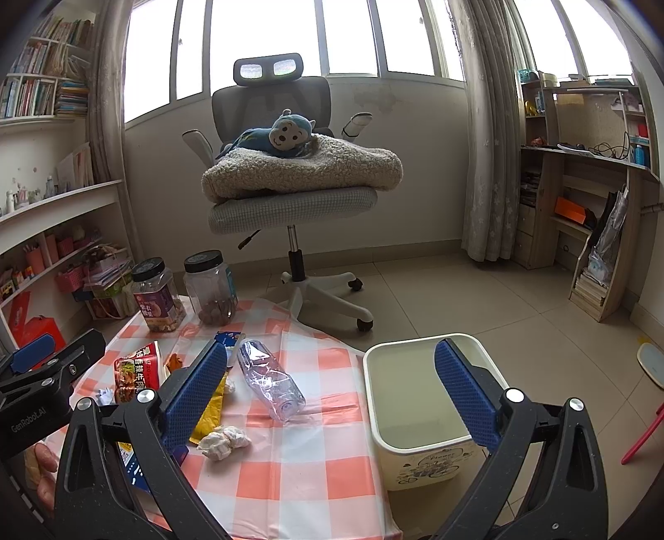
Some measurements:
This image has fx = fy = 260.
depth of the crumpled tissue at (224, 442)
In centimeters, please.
around 24.7cm

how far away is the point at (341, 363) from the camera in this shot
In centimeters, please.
around 42.2cm

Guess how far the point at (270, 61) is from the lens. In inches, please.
around 33.4in

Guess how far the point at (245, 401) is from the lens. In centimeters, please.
around 34.9cm

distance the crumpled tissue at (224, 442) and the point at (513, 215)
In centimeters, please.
around 155.6cm

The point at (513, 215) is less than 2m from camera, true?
yes

